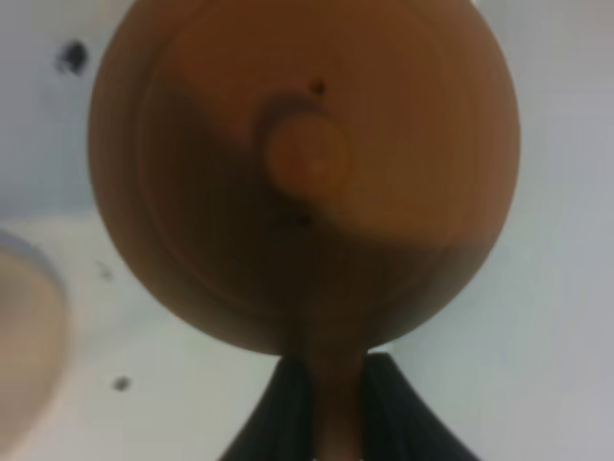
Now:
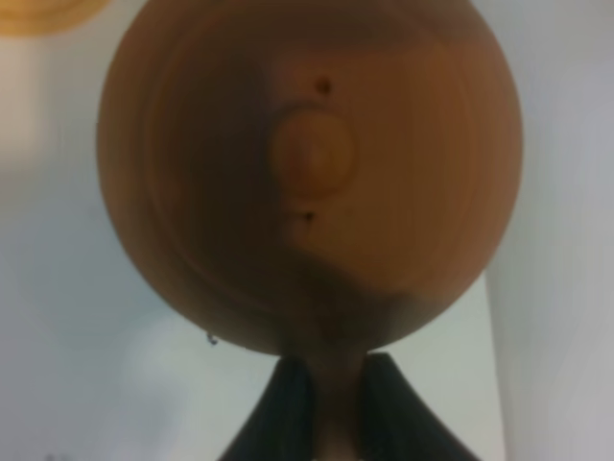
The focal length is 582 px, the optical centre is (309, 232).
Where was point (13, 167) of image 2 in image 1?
out of view
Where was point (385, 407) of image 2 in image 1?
on the gripper
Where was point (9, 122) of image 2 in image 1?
out of view
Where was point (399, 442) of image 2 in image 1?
on the gripper
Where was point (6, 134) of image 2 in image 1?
out of view
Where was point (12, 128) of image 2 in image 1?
out of view
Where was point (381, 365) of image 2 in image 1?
on the gripper
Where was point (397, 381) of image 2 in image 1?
on the gripper
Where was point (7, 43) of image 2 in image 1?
out of view
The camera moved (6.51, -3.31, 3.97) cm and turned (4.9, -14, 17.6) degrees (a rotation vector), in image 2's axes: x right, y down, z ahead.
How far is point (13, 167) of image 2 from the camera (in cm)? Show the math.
Match in image 1: out of view, so can't triangulate
Depth ~ 17.3 cm
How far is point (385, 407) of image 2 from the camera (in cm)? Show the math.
Match in image 1: it moves with the camera, so can't triangulate
Depth ~ 9.3 cm
